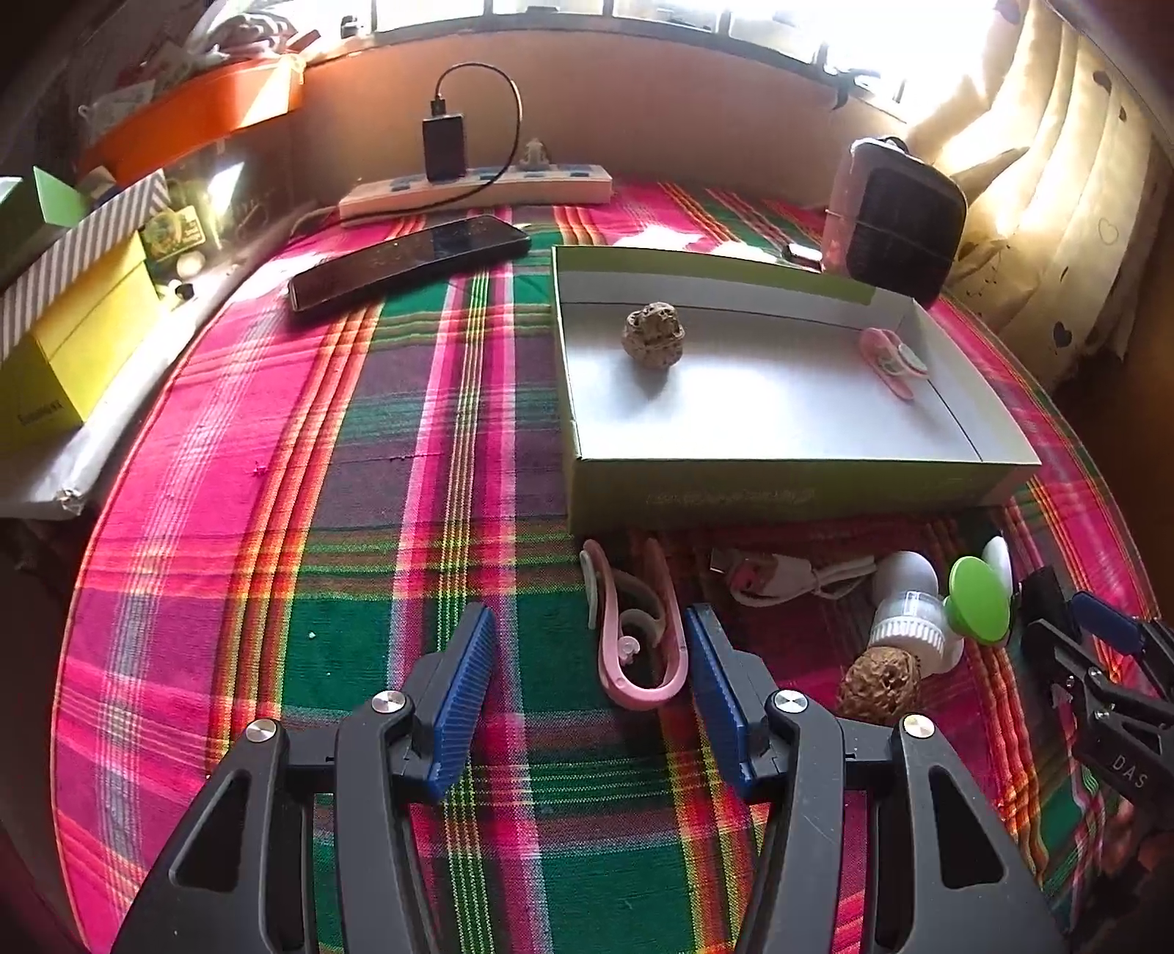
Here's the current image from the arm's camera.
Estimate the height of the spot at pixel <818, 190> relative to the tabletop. 2.9cm
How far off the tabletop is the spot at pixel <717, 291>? 1.6cm
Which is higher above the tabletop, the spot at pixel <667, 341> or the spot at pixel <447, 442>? The spot at pixel <667, 341>
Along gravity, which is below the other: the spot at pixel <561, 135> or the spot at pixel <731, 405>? The spot at pixel <731, 405>
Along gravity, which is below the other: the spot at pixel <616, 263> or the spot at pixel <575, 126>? The spot at pixel <616, 263>
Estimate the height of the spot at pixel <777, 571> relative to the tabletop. 1.8cm
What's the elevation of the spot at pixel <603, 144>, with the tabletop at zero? 3.6cm
